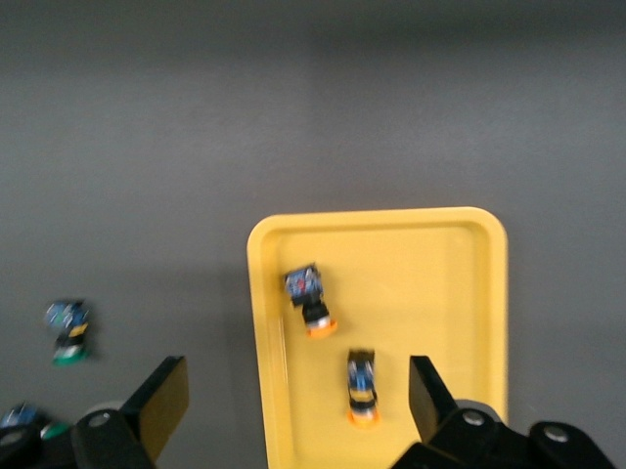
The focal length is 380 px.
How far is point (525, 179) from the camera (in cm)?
38.8
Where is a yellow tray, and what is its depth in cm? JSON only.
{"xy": [414, 278], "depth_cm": 42.2}
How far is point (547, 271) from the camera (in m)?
0.397
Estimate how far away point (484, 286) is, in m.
0.397
